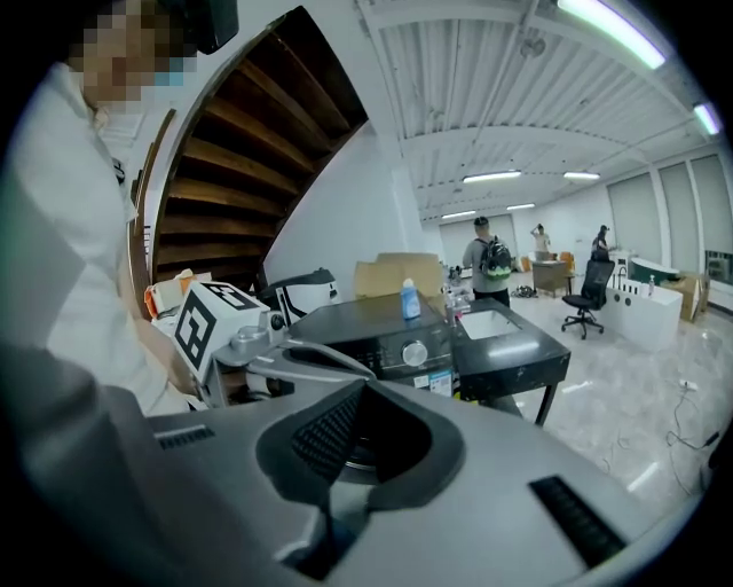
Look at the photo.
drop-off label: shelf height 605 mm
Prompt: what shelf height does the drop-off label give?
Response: the label gives a shelf height of 605 mm.

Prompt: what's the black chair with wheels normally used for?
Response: it's normally used for sitting on, like at a desk.

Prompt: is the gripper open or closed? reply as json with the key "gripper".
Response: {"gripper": "open"}

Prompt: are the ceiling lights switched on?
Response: yes, the ceiling lights are on.

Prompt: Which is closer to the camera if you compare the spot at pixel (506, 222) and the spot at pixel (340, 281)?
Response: spot at pixel (340, 281)

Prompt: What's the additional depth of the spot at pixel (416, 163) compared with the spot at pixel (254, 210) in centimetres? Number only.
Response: 110

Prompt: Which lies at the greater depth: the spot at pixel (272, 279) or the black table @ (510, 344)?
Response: spot at pixel (272, 279)

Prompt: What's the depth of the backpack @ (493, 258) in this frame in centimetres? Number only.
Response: 162

